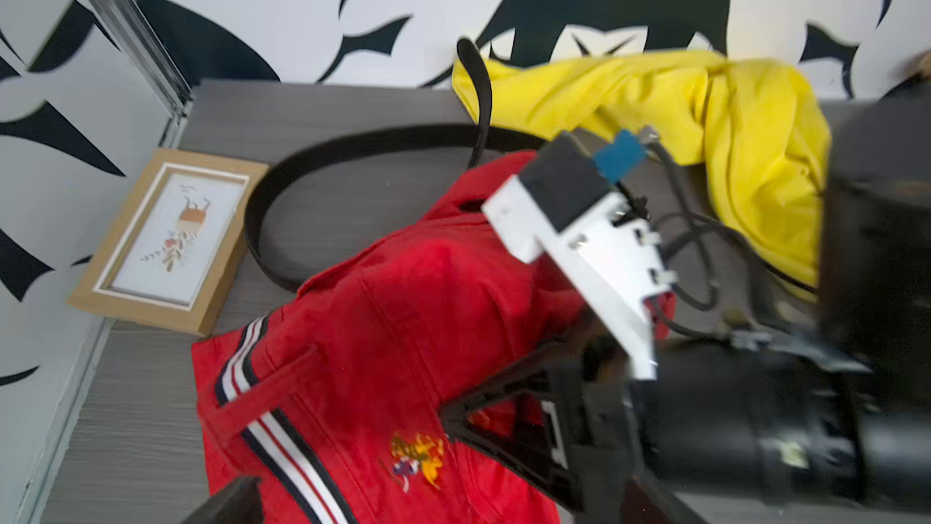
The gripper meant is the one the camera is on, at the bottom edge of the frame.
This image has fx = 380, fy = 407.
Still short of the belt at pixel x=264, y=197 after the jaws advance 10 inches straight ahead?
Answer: yes
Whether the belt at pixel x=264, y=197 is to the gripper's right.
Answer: no
